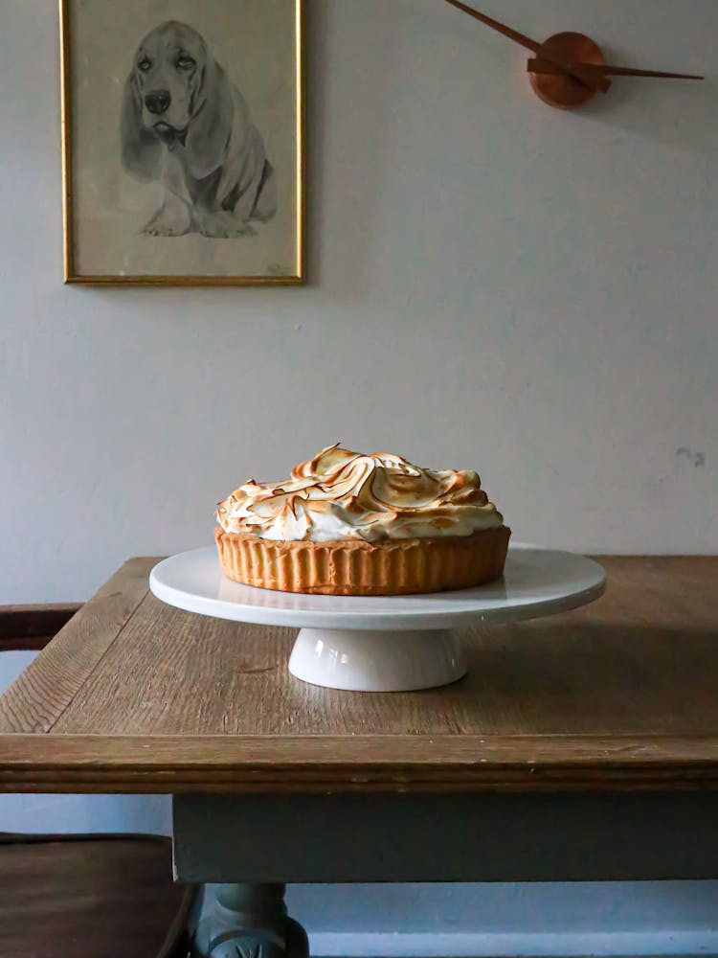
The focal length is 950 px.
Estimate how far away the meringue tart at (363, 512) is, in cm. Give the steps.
Endpoints: (215, 531), (510, 531)
Physical span ≈ 25.6 cm
Span in pixels = 510 - 215 = 295 px
Depth = focal length · physical span / span in pixels = 950 · 25.6 / 295 = 82.4 cm
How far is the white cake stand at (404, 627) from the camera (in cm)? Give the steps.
Endpoints: (148, 587), (605, 587)
Physical span ≈ 39.4 cm
Span in pixels = 605 - 148 = 457 px
Depth = focal length · physical span / span in pixels = 950 · 39.4 / 457 = 81.9 cm
